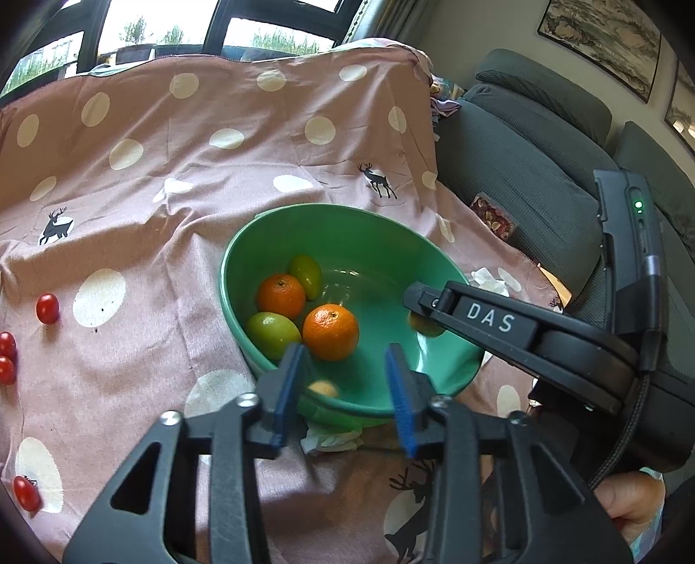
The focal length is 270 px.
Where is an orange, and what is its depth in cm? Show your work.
Position in the image: (331, 329)
Edges: (302, 332), (359, 332)
Apparent span = 359 − 302 = 57 px
Physical span ≈ 4.3 cm
Distance = focal length × physical span / apparent span = 270 × 4.3 / 57 = 20.4 cm
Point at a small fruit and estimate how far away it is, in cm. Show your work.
Position in the image: (302, 267)
Edges: (294, 257), (320, 292)
Apparent span = √((320 − 294)² + (292 − 257)²) = 44 px
Physical span ≈ 4.2 cm
Distance = focal length × physical span / apparent span = 270 × 4.2 / 44 = 25.8 cm
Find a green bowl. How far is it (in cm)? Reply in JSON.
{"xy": [370, 257], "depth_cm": 27.8}
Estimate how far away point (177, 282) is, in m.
0.200
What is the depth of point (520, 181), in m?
0.558
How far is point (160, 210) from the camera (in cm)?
22.5
